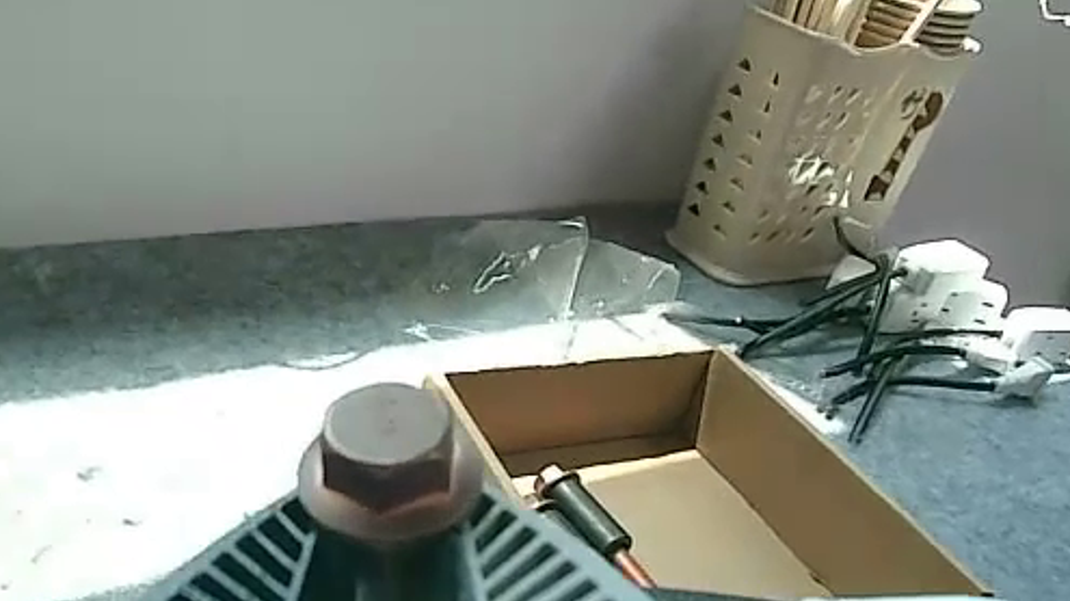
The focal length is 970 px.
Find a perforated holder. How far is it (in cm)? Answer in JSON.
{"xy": [820, 126], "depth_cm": 57.0}
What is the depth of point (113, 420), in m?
0.40
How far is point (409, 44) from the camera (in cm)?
53.7
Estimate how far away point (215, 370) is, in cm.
44.4
